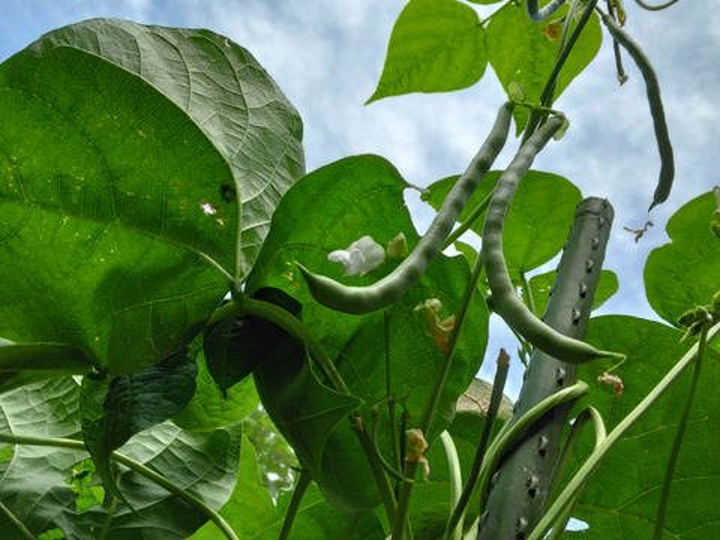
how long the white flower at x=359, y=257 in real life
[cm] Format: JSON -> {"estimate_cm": 2.2}
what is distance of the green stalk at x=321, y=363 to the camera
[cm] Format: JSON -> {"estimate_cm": 51.8}
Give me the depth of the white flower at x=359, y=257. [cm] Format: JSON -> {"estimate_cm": 45.3}
